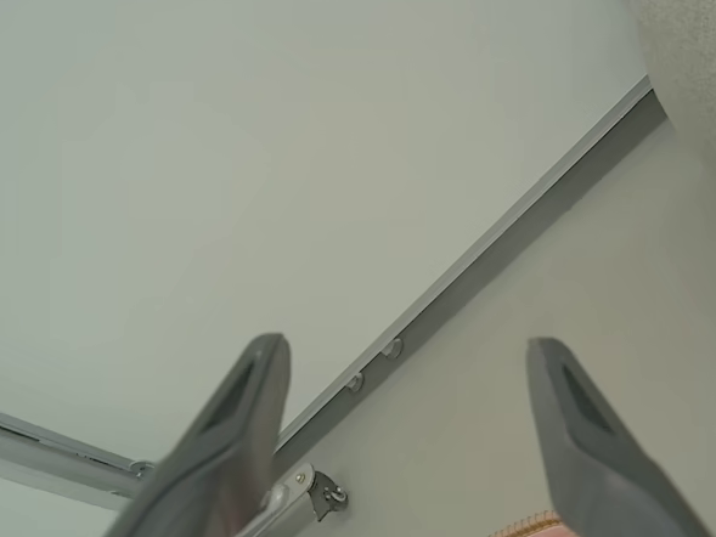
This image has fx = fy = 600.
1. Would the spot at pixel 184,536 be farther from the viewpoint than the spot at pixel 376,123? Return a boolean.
false
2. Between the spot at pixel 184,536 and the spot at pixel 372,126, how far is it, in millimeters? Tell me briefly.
About 647 millimetres apart.
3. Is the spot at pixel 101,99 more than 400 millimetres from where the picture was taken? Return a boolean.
true
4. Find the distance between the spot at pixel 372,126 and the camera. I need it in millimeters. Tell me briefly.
Looks like 687 millimetres.
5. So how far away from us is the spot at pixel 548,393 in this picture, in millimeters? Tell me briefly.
I'd estimate 92 millimetres.
